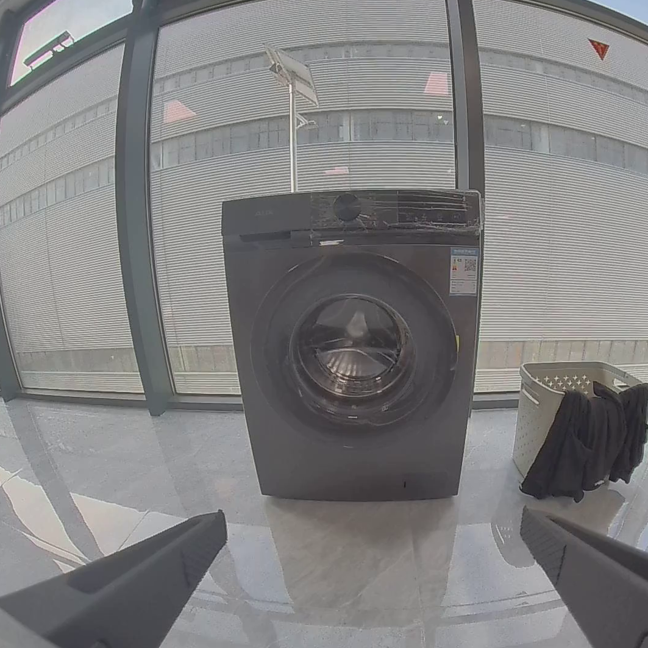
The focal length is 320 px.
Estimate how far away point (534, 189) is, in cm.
110.7
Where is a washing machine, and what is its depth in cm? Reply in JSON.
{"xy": [352, 289], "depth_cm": 65.3}
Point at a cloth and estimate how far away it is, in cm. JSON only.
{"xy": [596, 436], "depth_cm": 71.0}
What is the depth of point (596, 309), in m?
1.251
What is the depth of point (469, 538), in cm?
70.6
